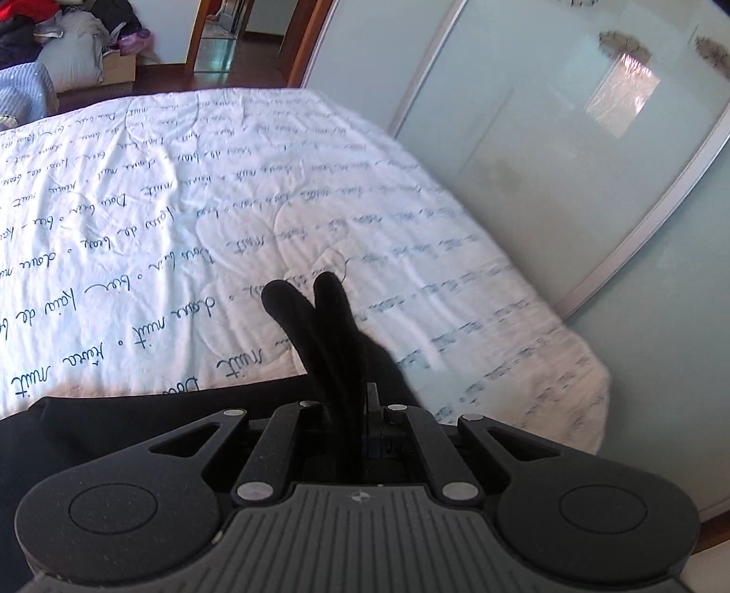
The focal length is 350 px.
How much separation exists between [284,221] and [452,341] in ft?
0.80

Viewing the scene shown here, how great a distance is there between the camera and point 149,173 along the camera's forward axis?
376 mm

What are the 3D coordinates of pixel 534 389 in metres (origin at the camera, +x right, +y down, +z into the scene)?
(0.212, 0.115, 0.387)

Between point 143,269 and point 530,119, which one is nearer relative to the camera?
point 143,269

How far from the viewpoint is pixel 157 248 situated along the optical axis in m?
0.32

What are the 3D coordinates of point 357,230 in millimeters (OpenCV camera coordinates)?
(-10, -86, 448)

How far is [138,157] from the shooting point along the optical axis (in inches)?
15.27

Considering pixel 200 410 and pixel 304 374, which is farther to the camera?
pixel 304 374

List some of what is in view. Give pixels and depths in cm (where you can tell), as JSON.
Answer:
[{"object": "white duvet", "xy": [177, 219], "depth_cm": 34.8}, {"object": "cardboard box", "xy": [117, 68], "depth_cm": 126.3}, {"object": "black pants", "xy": [336, 330]}, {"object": "frosted sliding wardrobe door", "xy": [573, 148], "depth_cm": 62.4}]

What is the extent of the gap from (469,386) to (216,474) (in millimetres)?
329

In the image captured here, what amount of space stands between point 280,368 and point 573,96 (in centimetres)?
79.9

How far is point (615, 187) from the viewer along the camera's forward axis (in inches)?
22.43

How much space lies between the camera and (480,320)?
16.81 inches

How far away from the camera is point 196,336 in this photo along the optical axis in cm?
28.0

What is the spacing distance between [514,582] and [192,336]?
0.30m

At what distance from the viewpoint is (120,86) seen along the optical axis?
132.6 centimetres

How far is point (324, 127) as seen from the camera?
0.61 m

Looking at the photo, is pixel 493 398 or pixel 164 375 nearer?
pixel 164 375
